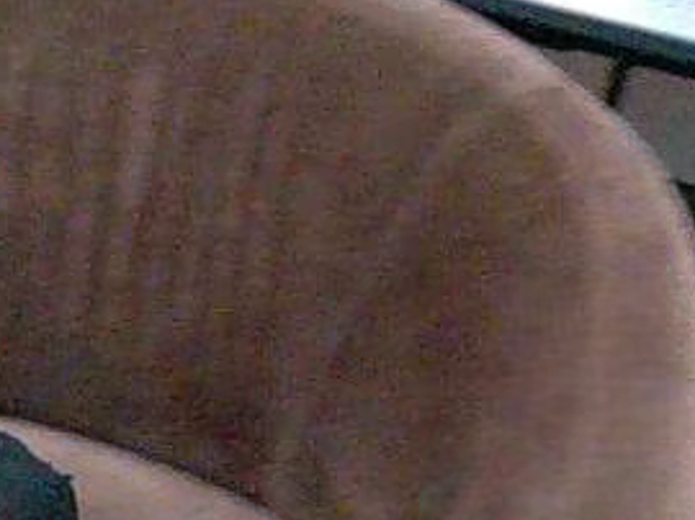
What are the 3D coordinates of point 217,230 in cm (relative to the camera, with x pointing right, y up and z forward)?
(-9.0, 1.9, 73.2)

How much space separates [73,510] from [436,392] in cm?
52.7

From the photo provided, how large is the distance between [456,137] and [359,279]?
0.109 meters

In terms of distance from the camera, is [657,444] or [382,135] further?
[382,135]

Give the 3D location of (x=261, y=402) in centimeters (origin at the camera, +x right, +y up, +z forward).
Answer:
(-6.1, -10.2, 73.6)

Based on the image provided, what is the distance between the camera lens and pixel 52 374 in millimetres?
784

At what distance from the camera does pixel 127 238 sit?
0.749 metres

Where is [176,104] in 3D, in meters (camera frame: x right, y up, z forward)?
(-0.119, 0.107, 0.746)

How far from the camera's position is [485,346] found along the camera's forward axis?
1.940 feet

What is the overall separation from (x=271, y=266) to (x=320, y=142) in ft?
0.292

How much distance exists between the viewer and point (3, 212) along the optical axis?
762mm

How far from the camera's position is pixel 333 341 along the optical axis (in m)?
0.696

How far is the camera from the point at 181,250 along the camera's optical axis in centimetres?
74.0

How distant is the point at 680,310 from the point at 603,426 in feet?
0.290

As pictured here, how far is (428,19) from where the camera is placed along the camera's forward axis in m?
0.736

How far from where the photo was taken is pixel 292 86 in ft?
2.388

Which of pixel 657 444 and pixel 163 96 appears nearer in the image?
pixel 657 444

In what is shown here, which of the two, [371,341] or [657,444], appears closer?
[657,444]

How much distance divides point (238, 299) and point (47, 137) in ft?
0.594

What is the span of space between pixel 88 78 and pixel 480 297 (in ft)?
1.093

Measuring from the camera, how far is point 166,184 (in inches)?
29.22
